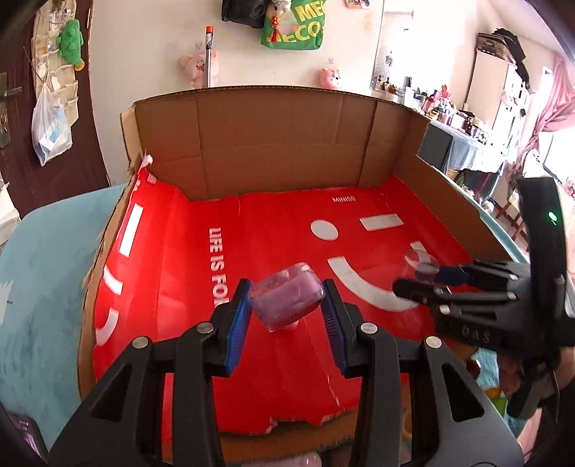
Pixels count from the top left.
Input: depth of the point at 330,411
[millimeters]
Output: About 109 mm
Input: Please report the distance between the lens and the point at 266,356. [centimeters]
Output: About 14.2 cm
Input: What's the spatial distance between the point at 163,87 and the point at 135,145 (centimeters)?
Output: About 109.5 cm
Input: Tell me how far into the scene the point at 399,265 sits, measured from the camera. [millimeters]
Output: About 220 mm
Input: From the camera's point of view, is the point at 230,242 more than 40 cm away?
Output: No
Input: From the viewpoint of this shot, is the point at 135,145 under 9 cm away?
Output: No
